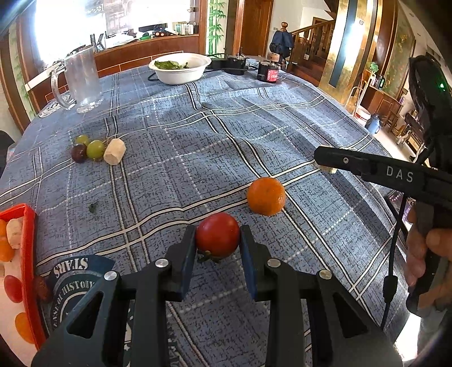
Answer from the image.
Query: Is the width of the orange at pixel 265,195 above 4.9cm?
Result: no
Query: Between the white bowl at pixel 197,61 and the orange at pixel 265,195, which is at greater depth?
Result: the white bowl
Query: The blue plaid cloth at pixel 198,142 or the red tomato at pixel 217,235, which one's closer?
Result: the red tomato
